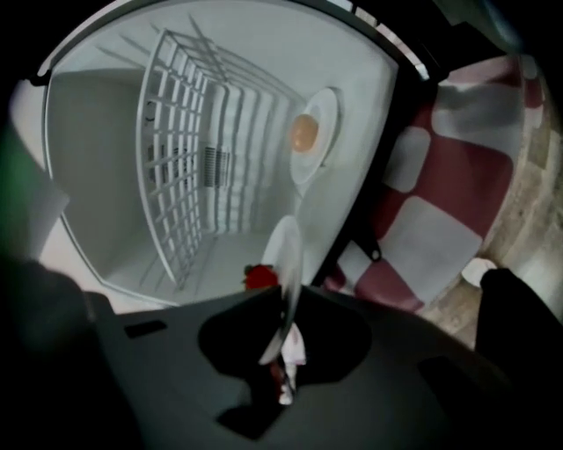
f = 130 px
From the camera, how far is point (217, 275)? Reply in plain English.
That's 23.1 centimetres.
Which of the strawberry at (259, 277) or point (259, 243) is the shorter distance from the camera? Reply in plain English.
Pretty sure it's the strawberry at (259, 277).
Depth of point (385, 245) from the viewer? Reply in plain English.
Point (385, 245) sits about 11.9 centimetres away.
How far apart, point to point, are point (301, 124) and point (385, 245)? Reply in plain English.
18.2 centimetres or so.
distance from camera to point (383, 269)? Reply in plain English.
The depth is 11.7 centimetres.
From where the camera is, is point (224, 264) the more distant one compared to point (301, 124)? True or false?
True.
